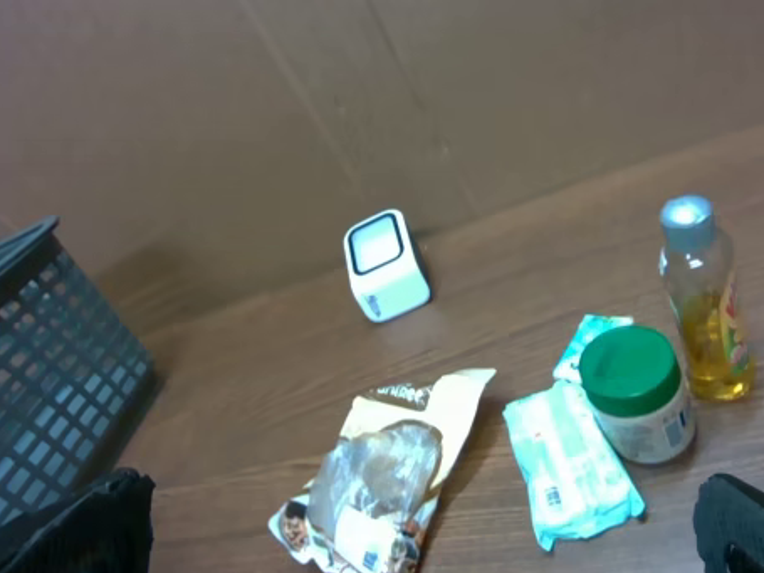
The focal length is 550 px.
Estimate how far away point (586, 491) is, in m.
0.39
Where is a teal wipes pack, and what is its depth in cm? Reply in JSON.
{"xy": [585, 498], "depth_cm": 38.4}
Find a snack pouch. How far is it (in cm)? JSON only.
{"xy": [350, 526], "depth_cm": 42.4}
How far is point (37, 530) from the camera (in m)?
0.07
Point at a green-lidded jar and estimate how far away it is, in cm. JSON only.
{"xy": [630, 370], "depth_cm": 36.8}
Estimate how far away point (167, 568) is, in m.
0.54
